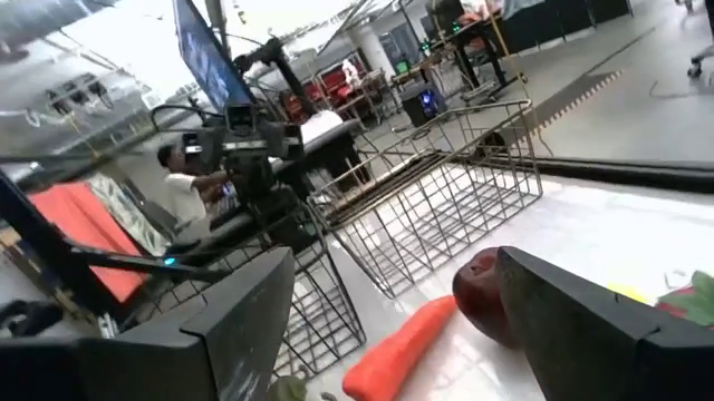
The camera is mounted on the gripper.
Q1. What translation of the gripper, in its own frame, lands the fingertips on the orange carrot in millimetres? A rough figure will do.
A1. Left: 1 mm, down: 184 mm and forward: 129 mm.

